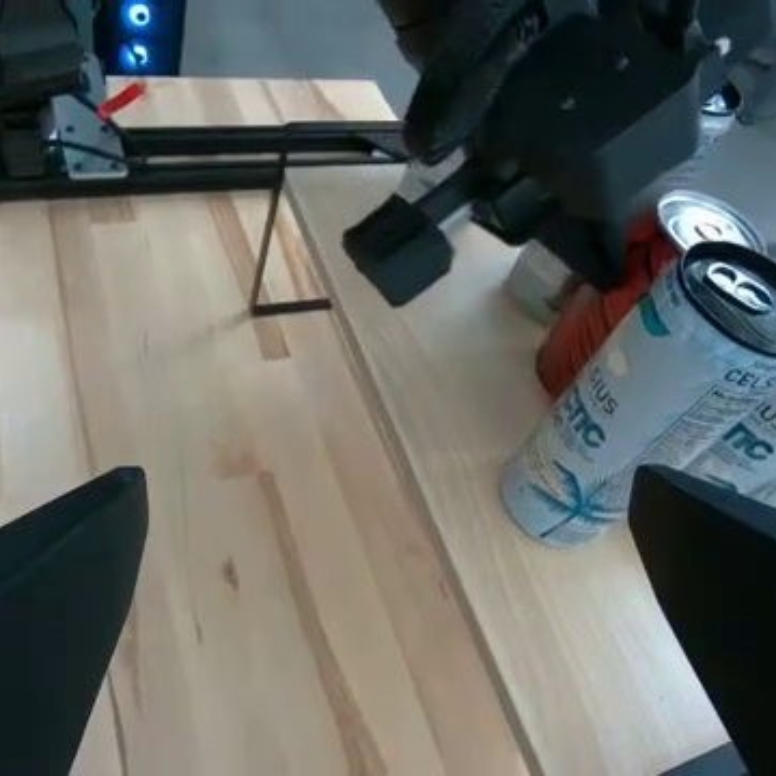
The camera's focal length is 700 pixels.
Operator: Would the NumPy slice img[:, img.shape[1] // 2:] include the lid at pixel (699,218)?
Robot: Yes.
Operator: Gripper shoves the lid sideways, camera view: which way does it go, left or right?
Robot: Right.
